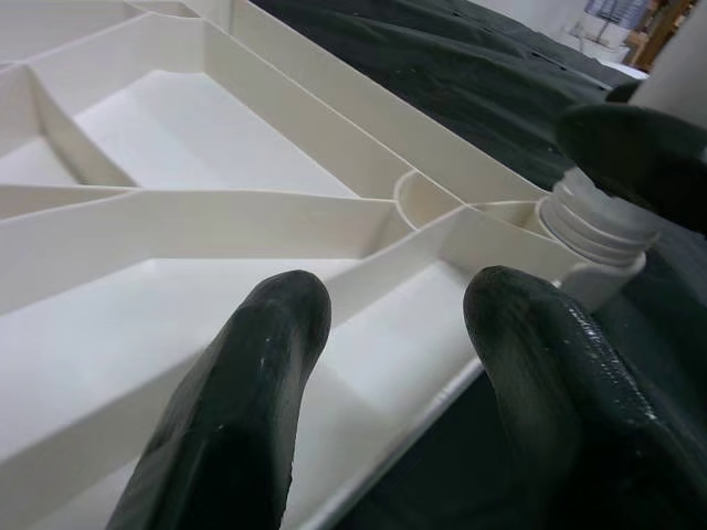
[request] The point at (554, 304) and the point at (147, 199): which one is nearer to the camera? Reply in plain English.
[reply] The point at (554, 304) is in front.
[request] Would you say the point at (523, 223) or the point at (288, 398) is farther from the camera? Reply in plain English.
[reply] The point at (523, 223) is farther.
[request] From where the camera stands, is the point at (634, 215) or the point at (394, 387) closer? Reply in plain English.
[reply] It looks like the point at (394, 387) is nearer.
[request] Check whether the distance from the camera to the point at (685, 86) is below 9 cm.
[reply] No
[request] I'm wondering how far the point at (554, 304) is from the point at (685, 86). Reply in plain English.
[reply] Looks like 16.1 cm.
